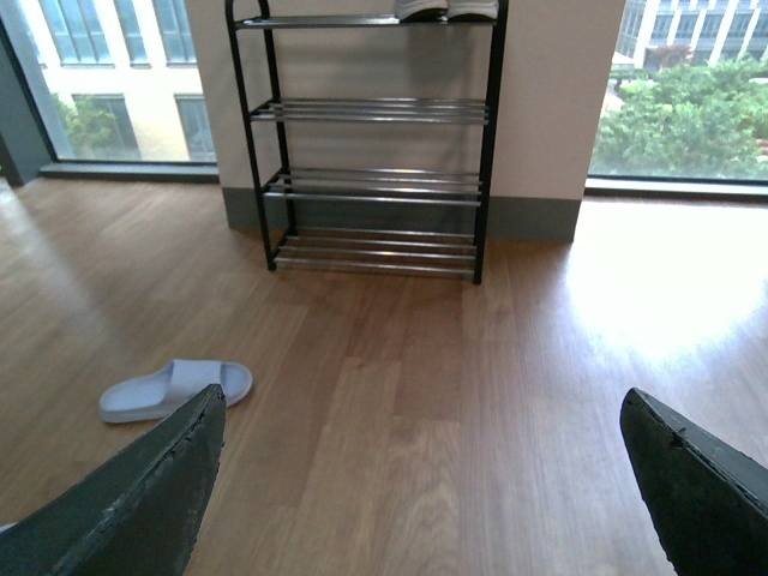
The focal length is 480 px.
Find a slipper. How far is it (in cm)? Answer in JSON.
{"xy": [153, 396], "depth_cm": 78.2}
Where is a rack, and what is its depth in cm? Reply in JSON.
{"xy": [297, 186], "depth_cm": 129.4}
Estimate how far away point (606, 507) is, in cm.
61.9
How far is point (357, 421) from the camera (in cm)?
74.9
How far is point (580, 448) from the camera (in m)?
0.696
